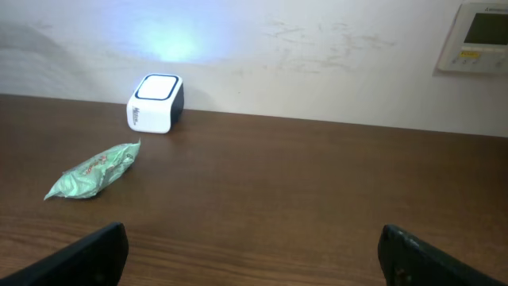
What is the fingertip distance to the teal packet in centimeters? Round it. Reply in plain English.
Close to 31 centimeters.
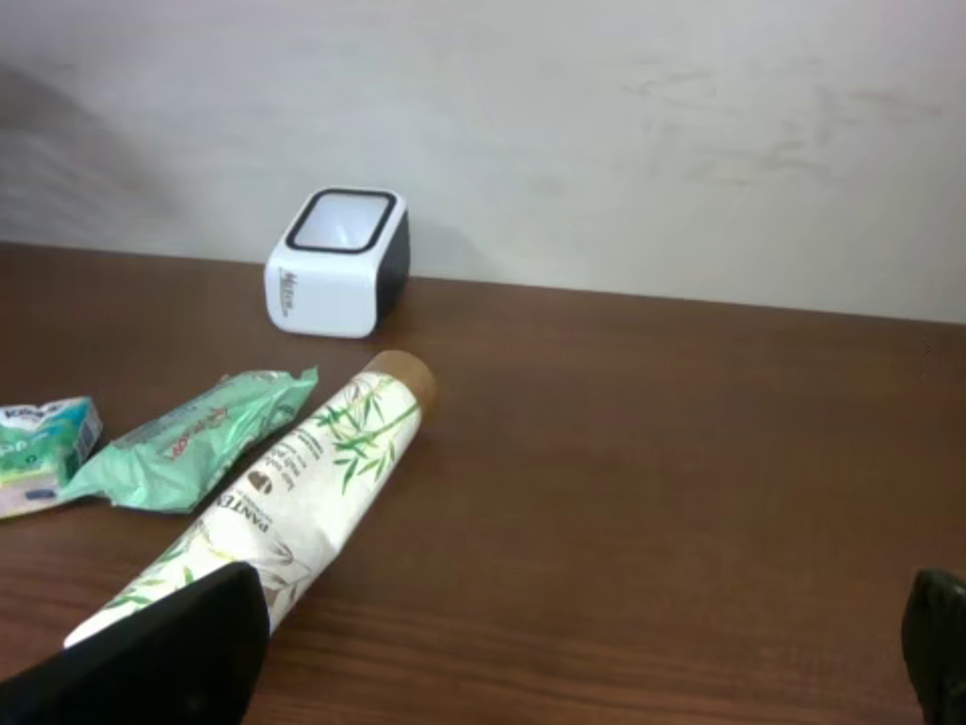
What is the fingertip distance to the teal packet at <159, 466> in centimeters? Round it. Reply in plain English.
Close to 31 centimeters.
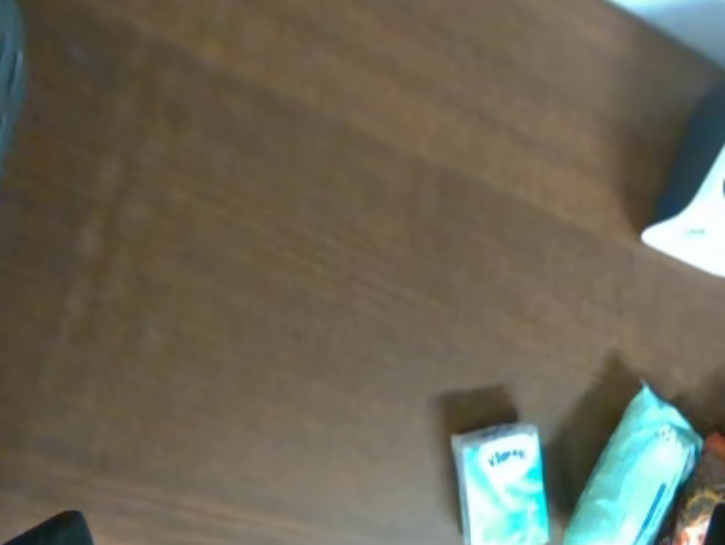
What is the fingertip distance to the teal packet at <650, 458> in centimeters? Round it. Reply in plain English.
Close to 35 centimeters.
